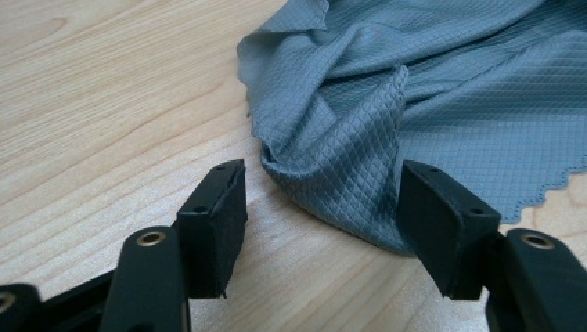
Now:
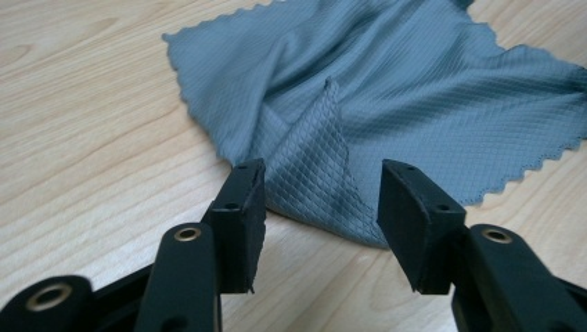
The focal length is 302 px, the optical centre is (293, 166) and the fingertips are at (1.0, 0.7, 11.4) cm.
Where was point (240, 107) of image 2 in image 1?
[290, 92]
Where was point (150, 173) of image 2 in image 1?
[195, 154]
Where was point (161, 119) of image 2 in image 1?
[205, 96]
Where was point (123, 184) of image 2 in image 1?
[167, 166]
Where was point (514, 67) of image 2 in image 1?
out of view
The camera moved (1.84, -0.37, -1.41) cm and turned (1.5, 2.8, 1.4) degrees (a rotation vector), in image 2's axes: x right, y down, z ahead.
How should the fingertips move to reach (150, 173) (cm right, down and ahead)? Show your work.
Match in image 1: (195, 154)
Lens distortion: small
Corrected for the turn = (195, 154) rotated by (-1.5, -2.8, -1.4) degrees = (178, 164)
Shift in x = 178 - 150 = 28 px
Pixels from centre = 178 - 293 = -115 px
Depth = (focal length * move right - pixels from centre * move ahead) / shift = (302 * 1.84 - (-115) * (-1.41)) / 28 = (555.68 - 162.15) / 28 = 393.53 / 28 = 14.1 cm
Right of the camera = (x - centre x) * depth / focal length = (150 - 293) * 14.1 / 302 = -6.7 cm
Down from the camera = (y - centre y) * depth / focal length = (173 - 166) * 14.1 / 302 = 0.3 cm
Offset = (right, down, depth) - fingertips = (-6.7, 0.3, 14.1) - (1.0, 0.7, 11.4) = (-7.7, -0.4, 2.7) cm
Between the fingers? no
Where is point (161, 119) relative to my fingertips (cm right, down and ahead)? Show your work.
Match in image 1: (205, 96)
Lens distortion: small
Corrected for the turn = (205, 96) rotated by (-1.5, -2.8, -1.4) degrees = (188, 106)
Shift in x = 188 - 161 = 27 px
Pixels from centre = 188 - 293 = -105 px
Depth = (focal length * move right - pixels from centre * move ahead) / shift = (302 * 1.84 - (-105) * (-1.41)) / 27 = (555.68 - 148.05) / 27 = 407.63 / 27 = 15.1 cm
Right of the camera = (x - centre x) * depth / focal length = (161 - 293) * 15.1 / 302 = -6.6 cm
Down from the camera = (y - centre y) * depth / focal length = (119 - 166) * 15.1 / 302 = -2.3 cm
Offset = (right, down, depth) - fingertips = (-6.6, -2.3, 15.1) - (1.0, 0.7, 11.4) = (-7.6, -3.0, 3.7) cm
Between the fingers? no
